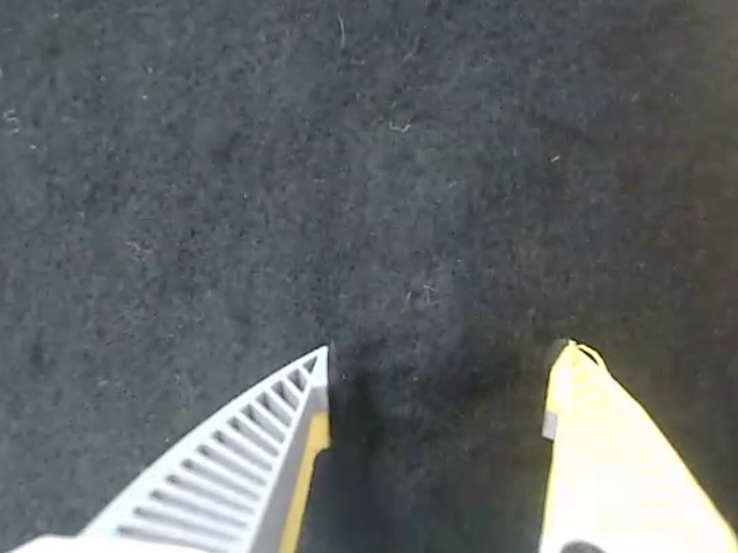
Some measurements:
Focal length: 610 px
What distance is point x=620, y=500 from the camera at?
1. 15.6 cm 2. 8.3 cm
2
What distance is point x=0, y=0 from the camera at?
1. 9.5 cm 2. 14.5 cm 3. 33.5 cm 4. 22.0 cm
2
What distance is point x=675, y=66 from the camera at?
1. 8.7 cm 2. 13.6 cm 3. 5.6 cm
2
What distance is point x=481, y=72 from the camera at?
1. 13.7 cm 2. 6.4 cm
1
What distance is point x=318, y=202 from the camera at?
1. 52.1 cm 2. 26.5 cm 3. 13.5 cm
3
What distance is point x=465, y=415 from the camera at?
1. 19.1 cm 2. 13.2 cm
2
